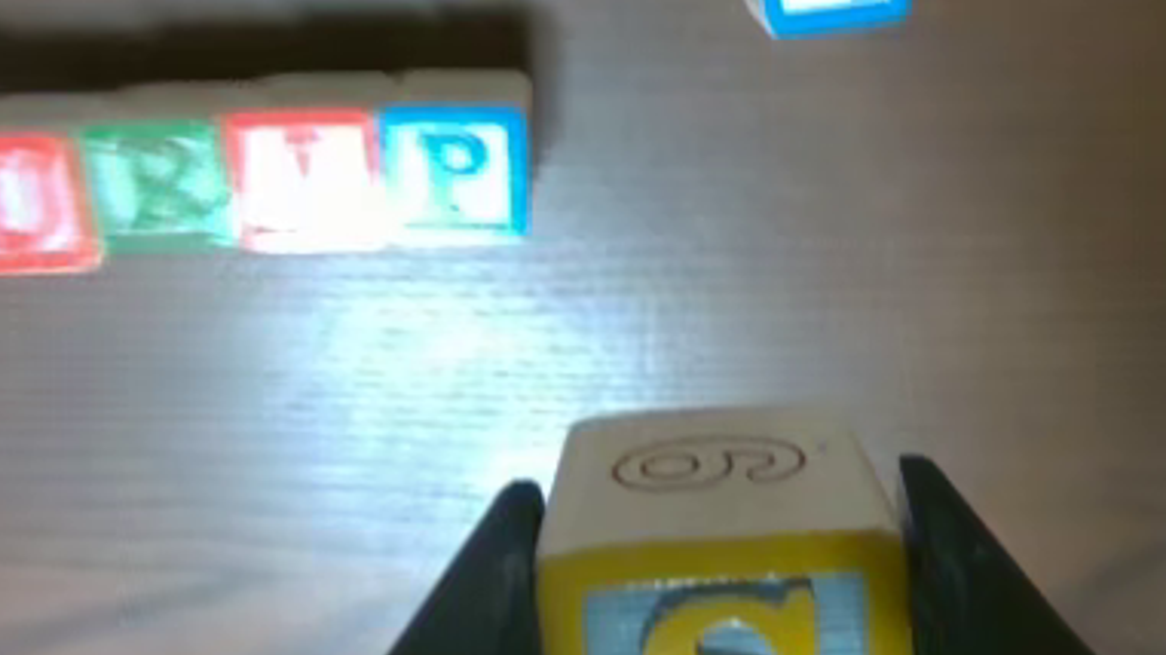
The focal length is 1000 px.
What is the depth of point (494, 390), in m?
0.265
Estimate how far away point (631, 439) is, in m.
0.103
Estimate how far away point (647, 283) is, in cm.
25.8
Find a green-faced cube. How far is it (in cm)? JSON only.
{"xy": [157, 163], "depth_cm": 20.4}
